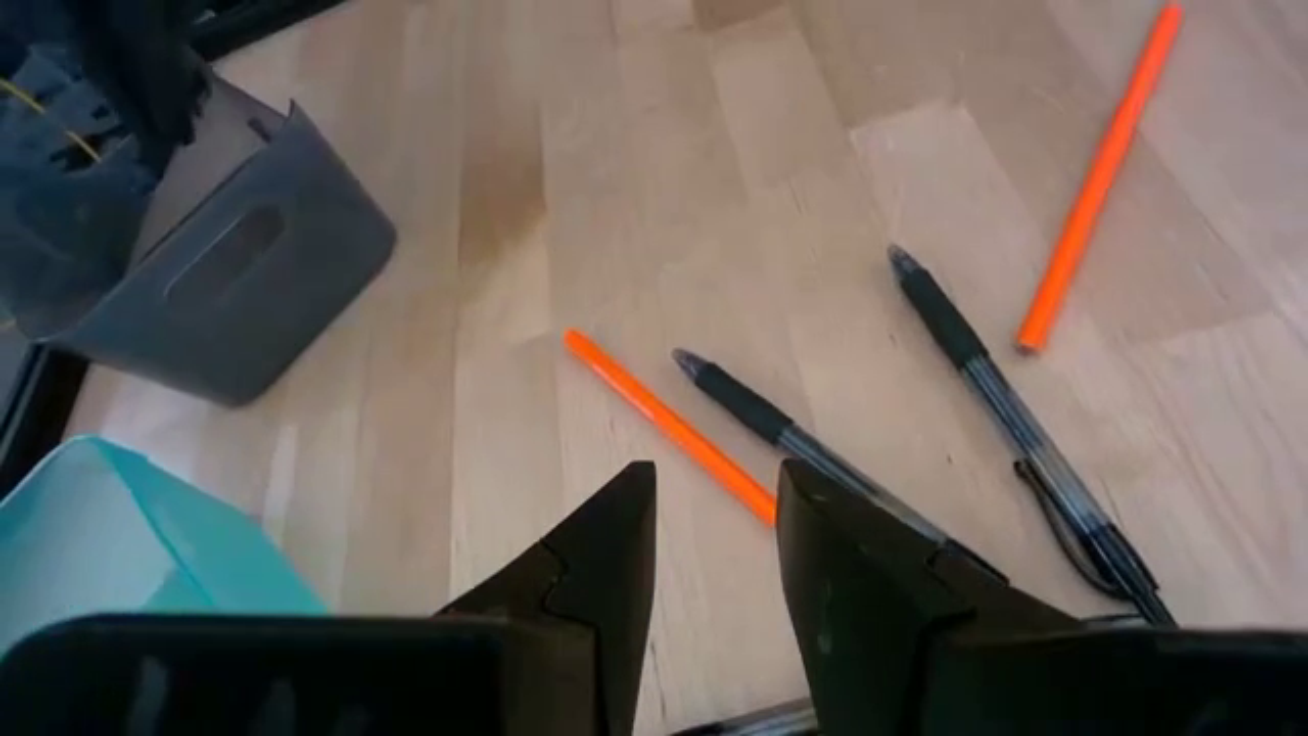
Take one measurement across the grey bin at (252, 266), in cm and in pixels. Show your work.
Real size ≈ 12.4 cm
Edge pixels: (149, 378), (322, 140)
Apparent size = √((322 - 149)² + (378 - 140)²) = 294 px
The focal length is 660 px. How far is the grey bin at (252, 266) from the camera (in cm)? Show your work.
Depth = focal length · real size / apparent size = 660 · 12.4 / 294 = 27.8 cm
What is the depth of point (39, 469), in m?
0.24
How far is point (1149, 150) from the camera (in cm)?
23.5
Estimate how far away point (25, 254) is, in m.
0.35
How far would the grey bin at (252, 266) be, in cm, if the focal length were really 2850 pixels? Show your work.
Depth = focal length · real size / apparent size = 2850 · 12.4 / 294 = 120.2 cm
